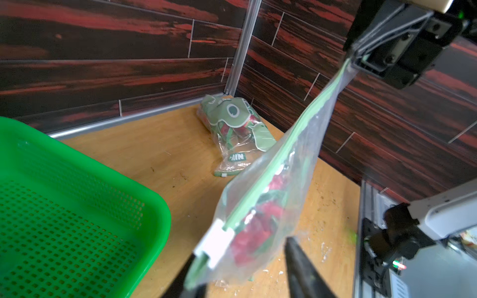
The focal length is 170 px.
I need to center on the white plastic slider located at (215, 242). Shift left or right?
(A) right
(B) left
B
